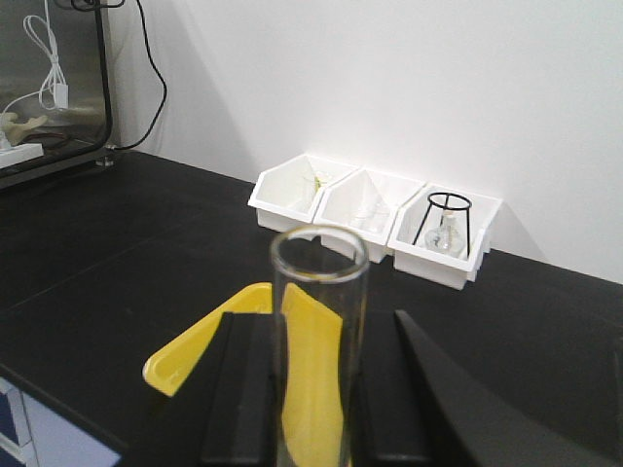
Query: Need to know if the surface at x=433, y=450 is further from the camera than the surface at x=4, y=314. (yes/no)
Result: no
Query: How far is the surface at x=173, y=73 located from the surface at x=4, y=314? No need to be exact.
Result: Approximately 80 cm.
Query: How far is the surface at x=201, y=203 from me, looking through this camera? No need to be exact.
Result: About 117 cm from the camera.
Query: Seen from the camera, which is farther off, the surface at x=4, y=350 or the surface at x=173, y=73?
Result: It's the surface at x=173, y=73.
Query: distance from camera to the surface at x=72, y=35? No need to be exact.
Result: It's about 118 cm away.
